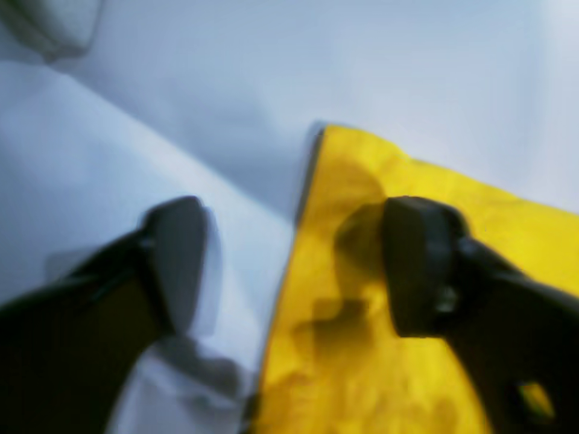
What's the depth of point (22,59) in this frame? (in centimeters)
Approx. 13.5 centimeters
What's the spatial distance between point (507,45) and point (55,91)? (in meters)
Approx. 0.182 meters
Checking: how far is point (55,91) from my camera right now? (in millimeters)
Approx. 132 millimeters
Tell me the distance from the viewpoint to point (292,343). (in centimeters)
Approx. 11.7 centimeters
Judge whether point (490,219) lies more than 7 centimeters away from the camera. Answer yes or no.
Yes
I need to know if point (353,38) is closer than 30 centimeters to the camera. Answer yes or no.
Yes
